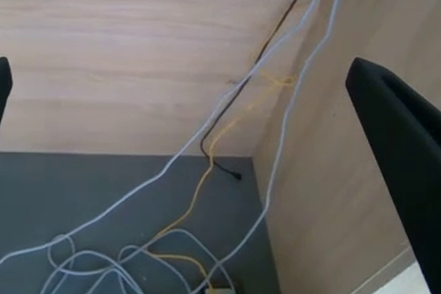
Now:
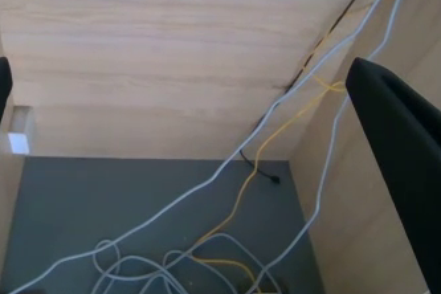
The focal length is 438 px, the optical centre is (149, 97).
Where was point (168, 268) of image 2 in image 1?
[122, 263]
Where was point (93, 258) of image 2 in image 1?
[47, 253]
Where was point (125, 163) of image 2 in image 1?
[86, 158]
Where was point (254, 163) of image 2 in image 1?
[210, 159]
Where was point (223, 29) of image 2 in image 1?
[172, 23]
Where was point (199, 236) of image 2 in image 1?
[155, 231]
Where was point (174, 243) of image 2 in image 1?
[130, 238]
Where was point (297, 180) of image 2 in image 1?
[257, 177]
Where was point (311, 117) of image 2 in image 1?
[270, 113]
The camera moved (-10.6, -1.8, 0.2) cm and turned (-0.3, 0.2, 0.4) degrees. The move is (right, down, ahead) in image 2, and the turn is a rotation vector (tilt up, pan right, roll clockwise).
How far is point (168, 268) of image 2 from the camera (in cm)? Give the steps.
In image 1: (122, 263)
Lens distortion: small
With the camera's turn undone = (122, 263) rotated by (0.3, -0.2, -0.4) degrees = (122, 261)
Parallax in x = 122 - 168 = -46 px
Pixels from centre = 122 - 149 = -27 px
Depth = (focal length · move right - pixels from centre · move ahead) / parallax = (438 · (-10.6) - (-27) · 0.2) / (-46) = (-4642.8 - (-5.4)) / (-46) = -4637.4 / (-46) = 100.8 cm
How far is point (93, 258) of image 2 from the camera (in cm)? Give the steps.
In image 1: (47, 253)
Lens distortion: small
With the camera's turn undone = (47, 253) rotated by (0.3, -0.2, -0.4) degrees = (47, 251)
Parallax in x = 47 - 93 = -46 px
Pixels from centre = 47 - 149 = -102 px
Depth = (focal length · move right - pixels from centre · move ahead) / parallax = (438 · (-10.6) - (-102) · 0.2) / (-46) = (-4642.8 - (-20.4)) / (-46) = -4622.4 / (-46) = 100.5 cm
